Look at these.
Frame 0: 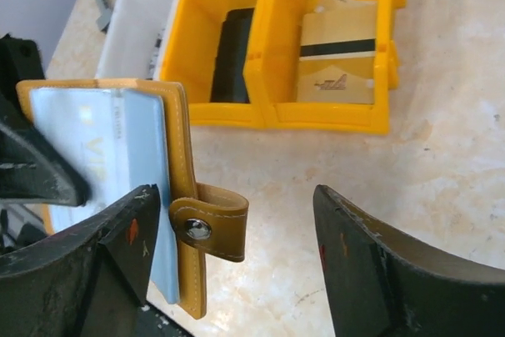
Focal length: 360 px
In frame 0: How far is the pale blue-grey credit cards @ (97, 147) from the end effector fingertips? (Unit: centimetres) 9.7 centimetres
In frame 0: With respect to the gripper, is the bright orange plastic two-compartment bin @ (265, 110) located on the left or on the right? right
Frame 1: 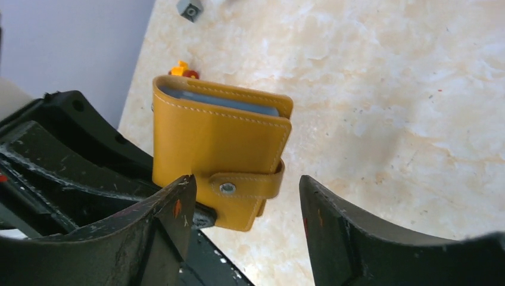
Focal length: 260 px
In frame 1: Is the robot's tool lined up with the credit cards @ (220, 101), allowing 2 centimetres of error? no
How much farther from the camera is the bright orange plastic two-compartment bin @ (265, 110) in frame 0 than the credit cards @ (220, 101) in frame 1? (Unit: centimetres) 23.2 centimetres
